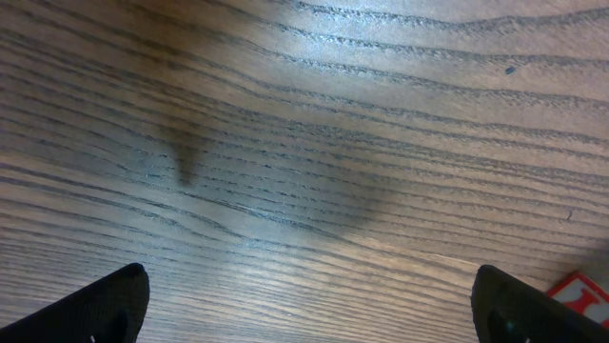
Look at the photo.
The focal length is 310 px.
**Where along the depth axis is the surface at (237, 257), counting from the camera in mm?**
136 mm from the camera.

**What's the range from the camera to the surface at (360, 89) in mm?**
Somewhere near 107 mm.

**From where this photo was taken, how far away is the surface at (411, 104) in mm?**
Around 113 mm.

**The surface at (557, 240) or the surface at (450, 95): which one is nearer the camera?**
It's the surface at (450, 95).

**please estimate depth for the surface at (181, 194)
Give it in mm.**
117 mm or so.

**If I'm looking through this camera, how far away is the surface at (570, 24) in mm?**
107 mm.

